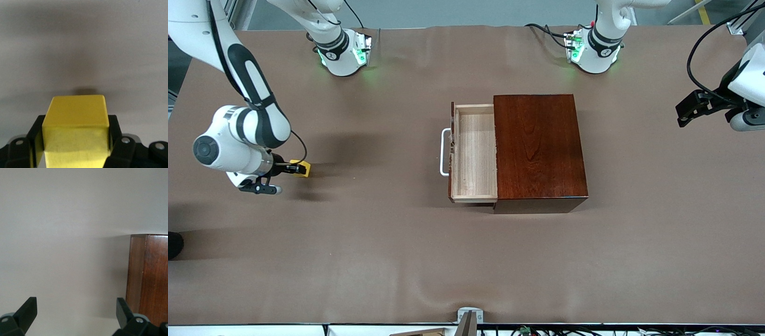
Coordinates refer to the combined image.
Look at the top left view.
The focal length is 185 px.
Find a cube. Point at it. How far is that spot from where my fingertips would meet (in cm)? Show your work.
Where the fingertips would meet: at (77, 123), depth ≈ 16.4 cm
Cube: at (75, 132), depth ≈ 13.2 cm
Forward = object depth − fingertip depth = 13.2 − 16.4 = -3.2 cm
Right of the fingertips ≈ 0.1 cm
Down from the fingertips ≈ -0.5 cm
Straight-line distance = √(forward² + right² + down²) = √((-3.2)² + 0.1² + (-0.5)²) = 3.2 cm
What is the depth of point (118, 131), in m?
0.127
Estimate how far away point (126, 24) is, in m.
0.172
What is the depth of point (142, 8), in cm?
16.7
